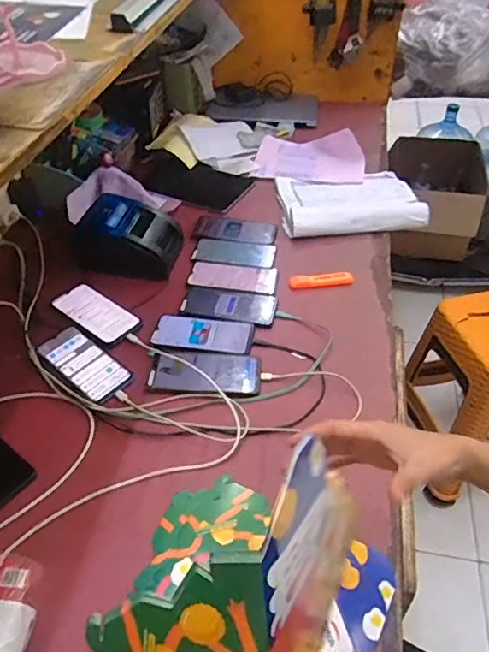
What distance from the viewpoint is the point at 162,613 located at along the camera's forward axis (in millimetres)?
328

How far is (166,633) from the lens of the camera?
332 mm

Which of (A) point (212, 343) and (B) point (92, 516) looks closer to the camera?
(B) point (92, 516)

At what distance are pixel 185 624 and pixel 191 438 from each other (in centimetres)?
39.5

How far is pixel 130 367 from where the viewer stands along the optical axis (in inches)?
32.23

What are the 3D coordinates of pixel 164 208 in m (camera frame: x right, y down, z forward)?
(-0.175, -0.258, 1.138)

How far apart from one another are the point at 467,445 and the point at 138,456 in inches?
17.19

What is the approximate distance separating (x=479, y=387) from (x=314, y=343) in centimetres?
62.3

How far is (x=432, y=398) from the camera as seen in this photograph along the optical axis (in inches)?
64.91

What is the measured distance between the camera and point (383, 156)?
1.428 m

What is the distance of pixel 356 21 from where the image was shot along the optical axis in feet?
4.956

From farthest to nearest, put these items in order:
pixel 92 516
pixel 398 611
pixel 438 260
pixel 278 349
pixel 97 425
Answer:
pixel 438 260 → pixel 278 349 → pixel 97 425 → pixel 92 516 → pixel 398 611

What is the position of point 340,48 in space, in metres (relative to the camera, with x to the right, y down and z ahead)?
(0.290, -0.837, 1.567)

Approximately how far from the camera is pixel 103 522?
644 millimetres

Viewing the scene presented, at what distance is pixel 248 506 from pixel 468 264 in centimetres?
192.2

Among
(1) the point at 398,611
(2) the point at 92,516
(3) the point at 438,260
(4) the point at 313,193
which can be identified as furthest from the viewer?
(3) the point at 438,260

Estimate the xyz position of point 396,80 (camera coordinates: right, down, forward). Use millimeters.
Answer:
(478, -771, 1634)

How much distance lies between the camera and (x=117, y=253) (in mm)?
1099

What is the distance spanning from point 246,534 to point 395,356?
388 millimetres

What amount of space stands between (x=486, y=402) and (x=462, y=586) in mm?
521

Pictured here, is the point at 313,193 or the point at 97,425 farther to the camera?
the point at 313,193

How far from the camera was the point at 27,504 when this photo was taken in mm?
659

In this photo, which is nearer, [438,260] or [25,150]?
[25,150]
